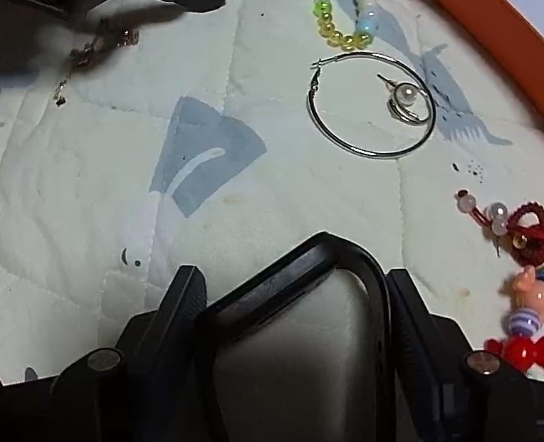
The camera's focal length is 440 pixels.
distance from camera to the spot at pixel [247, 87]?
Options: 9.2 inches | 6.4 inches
6.4 inches

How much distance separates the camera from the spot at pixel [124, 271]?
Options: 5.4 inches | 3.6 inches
5.4 inches

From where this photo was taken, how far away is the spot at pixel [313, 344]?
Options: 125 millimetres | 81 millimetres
125 millimetres

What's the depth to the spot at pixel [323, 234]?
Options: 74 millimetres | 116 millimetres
116 millimetres

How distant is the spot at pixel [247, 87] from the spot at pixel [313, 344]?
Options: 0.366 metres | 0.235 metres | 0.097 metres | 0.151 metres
0.097 metres

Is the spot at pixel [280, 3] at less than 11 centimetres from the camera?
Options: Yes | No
No

